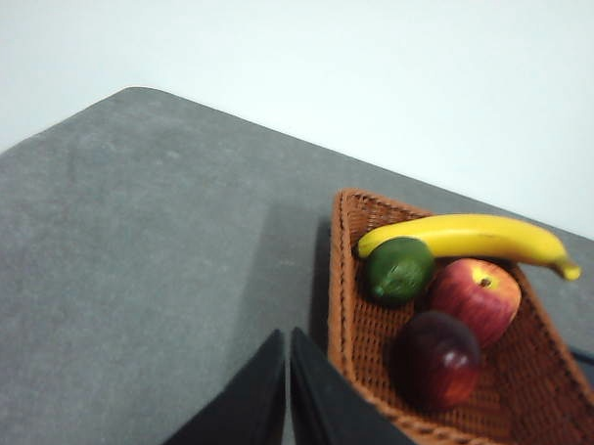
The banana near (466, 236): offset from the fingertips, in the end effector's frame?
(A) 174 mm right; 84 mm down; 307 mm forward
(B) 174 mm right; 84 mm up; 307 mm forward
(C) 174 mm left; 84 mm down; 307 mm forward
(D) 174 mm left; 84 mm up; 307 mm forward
(A)
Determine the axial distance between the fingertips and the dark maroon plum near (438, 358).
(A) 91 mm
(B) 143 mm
(B)
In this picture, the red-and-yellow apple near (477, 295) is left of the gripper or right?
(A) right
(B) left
(A)
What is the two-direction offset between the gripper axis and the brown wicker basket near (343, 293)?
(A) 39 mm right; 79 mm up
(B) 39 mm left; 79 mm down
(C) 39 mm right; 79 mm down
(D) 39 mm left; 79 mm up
(C)
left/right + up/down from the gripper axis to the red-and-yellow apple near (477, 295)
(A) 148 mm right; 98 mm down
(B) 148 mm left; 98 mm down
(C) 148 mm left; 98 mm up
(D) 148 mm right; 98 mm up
(A)
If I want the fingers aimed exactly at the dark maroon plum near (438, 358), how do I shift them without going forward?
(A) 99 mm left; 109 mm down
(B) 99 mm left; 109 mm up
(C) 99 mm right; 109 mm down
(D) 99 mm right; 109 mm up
(C)
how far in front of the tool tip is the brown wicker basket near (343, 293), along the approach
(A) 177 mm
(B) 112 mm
(A)
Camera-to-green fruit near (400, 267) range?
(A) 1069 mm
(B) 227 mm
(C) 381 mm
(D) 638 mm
(C)
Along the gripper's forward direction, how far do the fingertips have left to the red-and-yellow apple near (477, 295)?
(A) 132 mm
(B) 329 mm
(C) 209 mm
(C)
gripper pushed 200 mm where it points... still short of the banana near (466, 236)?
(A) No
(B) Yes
(B)
